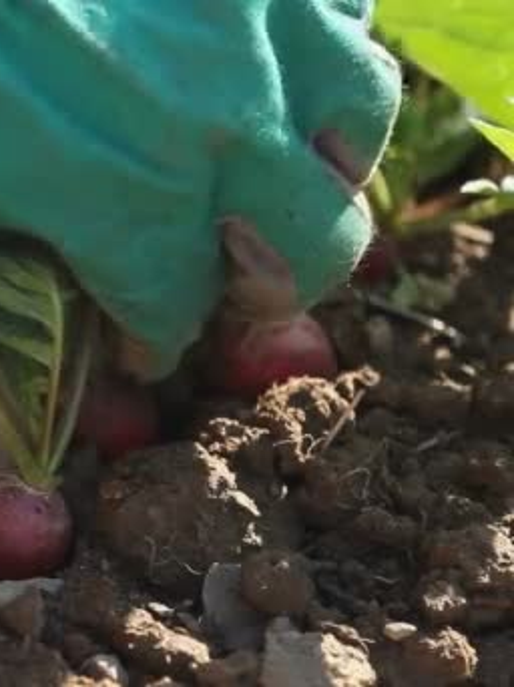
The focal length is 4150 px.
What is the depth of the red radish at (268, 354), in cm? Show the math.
Edge pixels: (214, 368), (335, 353)
Actual size: about 2.9 cm
Size in the image = sqrt((335 - 214)^2 + (368 - 353)^2) = 122 px
Depth = focal length * actual size / size in the image = 4150 * 2.9 / 122 = 98.6 cm
